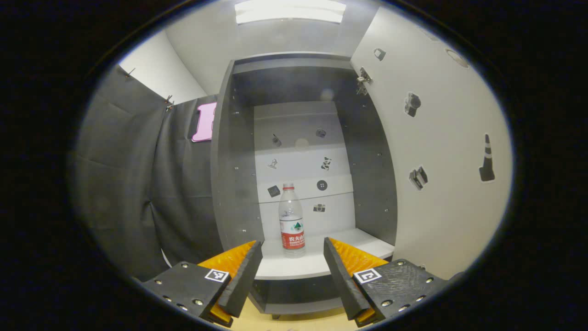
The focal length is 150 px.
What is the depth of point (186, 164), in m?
0.706
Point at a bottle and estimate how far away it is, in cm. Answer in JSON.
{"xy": [291, 207], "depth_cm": 36.2}
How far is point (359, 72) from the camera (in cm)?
32.8
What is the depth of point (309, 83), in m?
0.459
